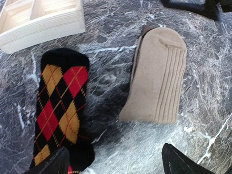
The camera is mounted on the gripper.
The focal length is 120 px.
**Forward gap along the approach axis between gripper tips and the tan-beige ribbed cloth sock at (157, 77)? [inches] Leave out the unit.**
3.9

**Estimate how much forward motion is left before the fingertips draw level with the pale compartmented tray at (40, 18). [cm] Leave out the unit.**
9.8

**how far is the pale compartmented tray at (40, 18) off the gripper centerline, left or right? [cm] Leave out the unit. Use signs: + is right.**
-10.4

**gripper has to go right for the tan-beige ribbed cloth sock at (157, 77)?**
Yes

